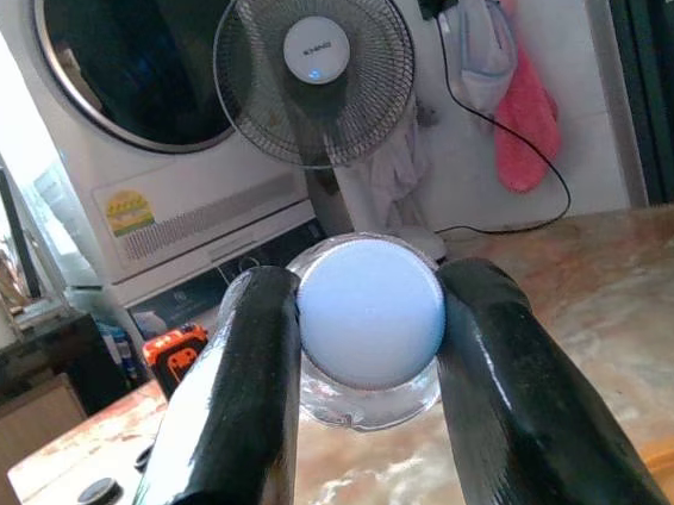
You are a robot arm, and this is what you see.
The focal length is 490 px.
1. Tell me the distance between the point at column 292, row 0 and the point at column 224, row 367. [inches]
Approximately 31.7 in.
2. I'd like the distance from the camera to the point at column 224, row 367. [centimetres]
Approximately 6.5 cm.
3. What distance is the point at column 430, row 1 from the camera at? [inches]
Approximately 37.8 in.
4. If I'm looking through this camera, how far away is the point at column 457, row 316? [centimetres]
Approximately 8.6 cm.
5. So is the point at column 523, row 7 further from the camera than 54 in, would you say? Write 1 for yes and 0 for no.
0
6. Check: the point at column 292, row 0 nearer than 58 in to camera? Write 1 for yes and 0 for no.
1
